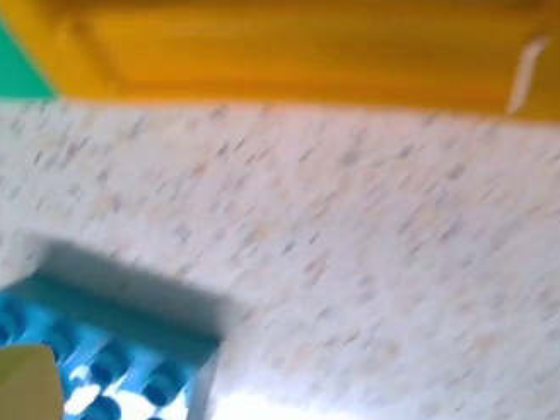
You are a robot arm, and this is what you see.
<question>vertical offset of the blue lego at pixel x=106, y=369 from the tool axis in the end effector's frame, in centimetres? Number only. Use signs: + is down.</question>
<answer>+6.3</answer>
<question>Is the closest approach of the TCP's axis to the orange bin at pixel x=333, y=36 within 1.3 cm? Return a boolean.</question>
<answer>false</answer>
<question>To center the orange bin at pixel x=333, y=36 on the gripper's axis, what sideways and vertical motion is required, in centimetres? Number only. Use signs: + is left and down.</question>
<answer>(-0.5, -2.9)</answer>
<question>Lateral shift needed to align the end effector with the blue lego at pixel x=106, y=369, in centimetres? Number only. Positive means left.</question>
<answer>+5.3</answer>
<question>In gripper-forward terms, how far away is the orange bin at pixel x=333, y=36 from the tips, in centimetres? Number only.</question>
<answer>6.0</answer>
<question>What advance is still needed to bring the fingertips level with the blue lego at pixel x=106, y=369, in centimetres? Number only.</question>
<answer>6.1</answer>
